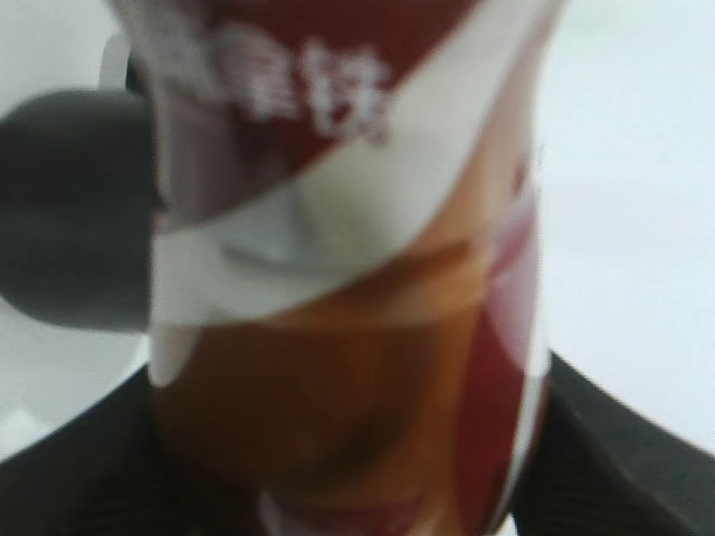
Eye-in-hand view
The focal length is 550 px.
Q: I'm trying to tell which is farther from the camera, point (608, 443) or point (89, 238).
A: point (89, 238)
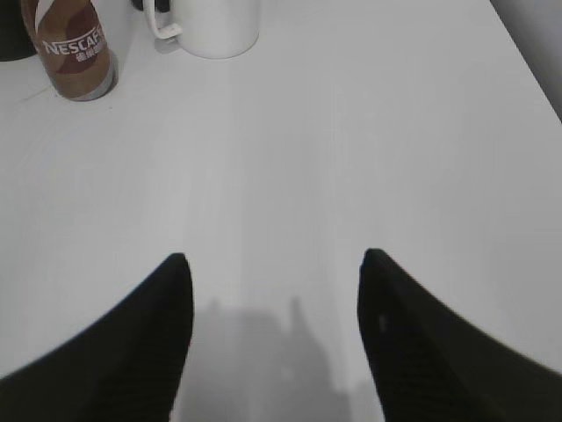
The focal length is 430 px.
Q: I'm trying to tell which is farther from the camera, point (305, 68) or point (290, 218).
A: point (305, 68)
